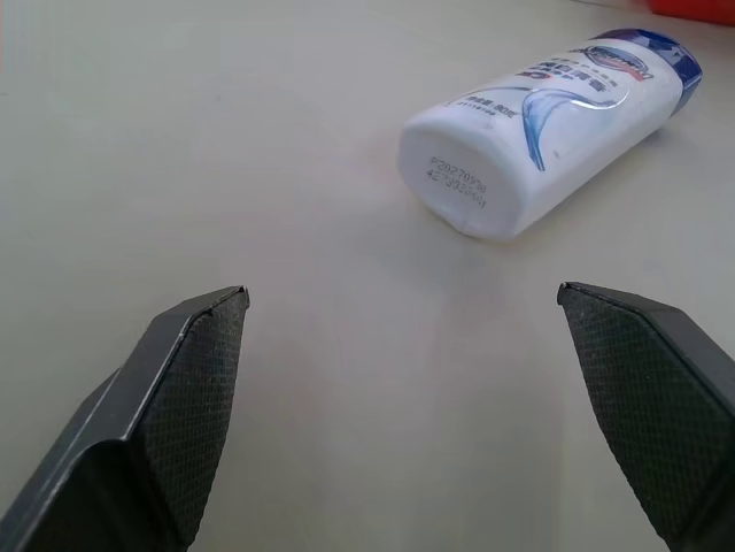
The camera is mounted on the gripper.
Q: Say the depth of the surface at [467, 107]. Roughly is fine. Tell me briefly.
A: It's 5 inches away.
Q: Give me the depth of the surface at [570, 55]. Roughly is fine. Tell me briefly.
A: Roughly 6 inches.
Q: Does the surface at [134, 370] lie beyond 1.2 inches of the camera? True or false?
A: true
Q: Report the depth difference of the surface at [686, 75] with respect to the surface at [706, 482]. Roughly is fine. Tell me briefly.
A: 5 inches farther.
